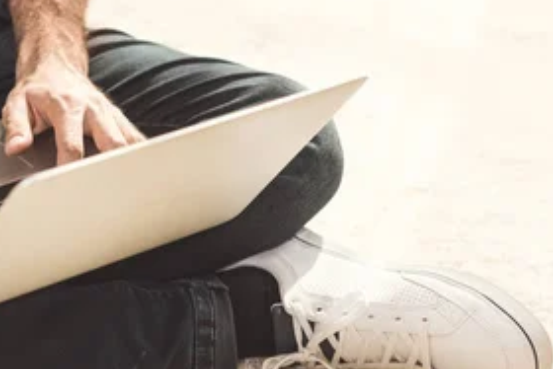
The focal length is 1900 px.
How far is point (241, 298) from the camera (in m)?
1.54
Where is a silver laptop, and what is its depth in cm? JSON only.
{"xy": [64, 208], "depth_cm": 126.7}
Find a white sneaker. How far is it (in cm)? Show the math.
Pixel: (401, 322)
Opposite edges: (232, 267), (552, 358)
Size in the image = √((552 − 232)² + (358 − 267)²) = 333 px
Actual size ≈ 26.5 cm
Depth = focal length × actual size / size in the image = 1900 × 26.5 / 333 = 151.2 cm
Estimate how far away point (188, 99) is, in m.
1.59
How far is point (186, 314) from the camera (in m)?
1.47
